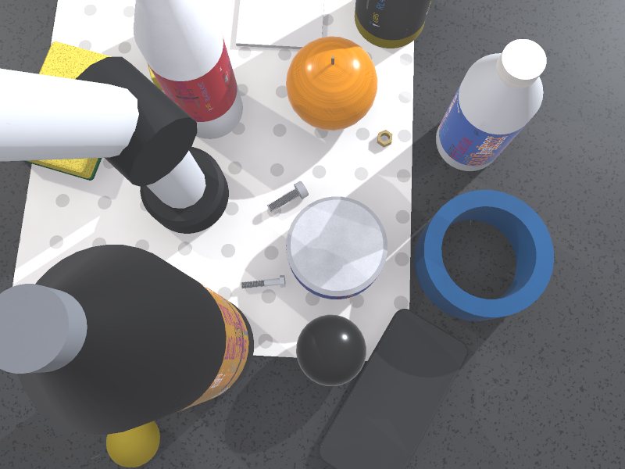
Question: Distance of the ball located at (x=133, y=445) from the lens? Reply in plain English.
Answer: The distance from the camera to the ball located at (x=133, y=445) is 44.7 cm.

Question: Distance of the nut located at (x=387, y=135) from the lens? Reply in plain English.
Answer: The distance from the camera to the nut located at (x=387, y=135) is 53.5 cm.

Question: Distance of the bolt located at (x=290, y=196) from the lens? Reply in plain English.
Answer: The distance from the camera to the bolt located at (x=290, y=196) is 51.7 cm.

